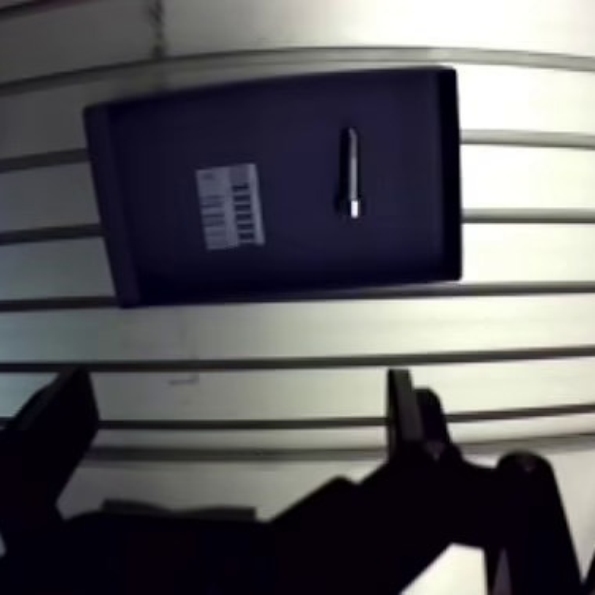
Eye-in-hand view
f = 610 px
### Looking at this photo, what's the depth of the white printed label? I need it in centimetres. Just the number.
35.0

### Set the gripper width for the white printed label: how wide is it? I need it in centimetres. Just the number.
3.6

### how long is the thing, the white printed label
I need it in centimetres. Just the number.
5.0

